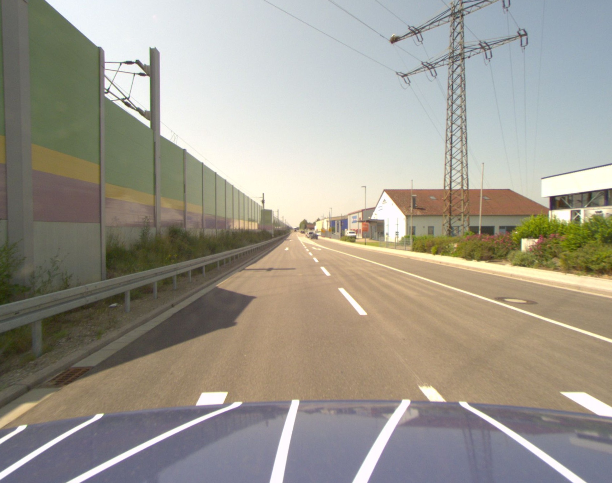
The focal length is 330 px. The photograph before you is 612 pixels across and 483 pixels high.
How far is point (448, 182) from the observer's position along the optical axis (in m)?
39.9

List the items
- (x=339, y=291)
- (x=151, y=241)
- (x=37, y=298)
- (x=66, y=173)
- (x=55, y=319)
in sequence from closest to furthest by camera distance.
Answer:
(x=55, y=319) → (x=37, y=298) → (x=66, y=173) → (x=339, y=291) → (x=151, y=241)

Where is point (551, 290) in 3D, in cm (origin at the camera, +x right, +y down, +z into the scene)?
(740, 146, 1014)

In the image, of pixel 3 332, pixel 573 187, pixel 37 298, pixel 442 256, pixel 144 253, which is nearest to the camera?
pixel 3 332

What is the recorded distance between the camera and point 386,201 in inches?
2159

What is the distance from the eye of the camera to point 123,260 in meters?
9.48

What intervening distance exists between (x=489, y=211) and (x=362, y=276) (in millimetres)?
41388

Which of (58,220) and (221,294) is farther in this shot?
(221,294)

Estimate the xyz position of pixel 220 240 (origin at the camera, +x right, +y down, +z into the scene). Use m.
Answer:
(-6.32, -0.04, 23.80)

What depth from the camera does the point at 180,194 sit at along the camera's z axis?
18.1 metres

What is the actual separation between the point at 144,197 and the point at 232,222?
18496mm

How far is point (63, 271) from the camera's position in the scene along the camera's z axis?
703cm

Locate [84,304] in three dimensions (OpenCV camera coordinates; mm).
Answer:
(-3588, 1020, 5177)

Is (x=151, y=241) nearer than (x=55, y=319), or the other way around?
(x=55, y=319)

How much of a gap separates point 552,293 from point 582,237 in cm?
523

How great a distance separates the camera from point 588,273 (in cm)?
1183

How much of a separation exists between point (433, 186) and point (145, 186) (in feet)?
166

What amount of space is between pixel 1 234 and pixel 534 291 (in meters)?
12.9

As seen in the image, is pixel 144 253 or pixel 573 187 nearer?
pixel 144 253

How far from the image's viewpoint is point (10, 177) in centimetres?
575

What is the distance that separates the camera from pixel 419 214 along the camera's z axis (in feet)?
149

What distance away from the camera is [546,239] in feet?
50.1

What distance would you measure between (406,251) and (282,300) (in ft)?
68.3
